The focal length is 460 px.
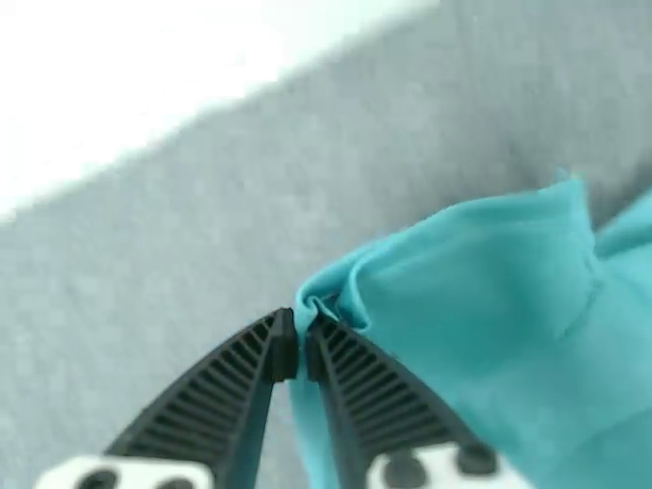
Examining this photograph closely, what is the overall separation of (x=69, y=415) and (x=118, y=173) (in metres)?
0.184

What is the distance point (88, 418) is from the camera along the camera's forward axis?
310mm

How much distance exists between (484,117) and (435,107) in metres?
0.032

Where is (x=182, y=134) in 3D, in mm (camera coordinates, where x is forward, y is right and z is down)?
(365, -112, -88)

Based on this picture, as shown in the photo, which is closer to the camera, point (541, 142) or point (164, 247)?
point (541, 142)

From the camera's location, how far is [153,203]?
0.353 meters

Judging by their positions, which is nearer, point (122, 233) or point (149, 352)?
point (149, 352)

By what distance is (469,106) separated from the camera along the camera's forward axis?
11.60 inches

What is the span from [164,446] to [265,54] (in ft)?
1.013

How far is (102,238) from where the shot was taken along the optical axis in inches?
14.09

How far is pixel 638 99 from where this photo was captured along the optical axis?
0.263 meters

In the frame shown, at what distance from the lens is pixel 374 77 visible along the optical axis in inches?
12.75

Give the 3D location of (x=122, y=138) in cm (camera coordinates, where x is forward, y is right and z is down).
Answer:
(36.6, -15.9, -8.5)

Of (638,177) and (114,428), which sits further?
(114,428)

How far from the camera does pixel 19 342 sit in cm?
35.0

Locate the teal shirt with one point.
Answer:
(478, 307)

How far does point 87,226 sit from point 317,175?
194 millimetres

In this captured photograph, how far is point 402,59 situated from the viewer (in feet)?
1.053
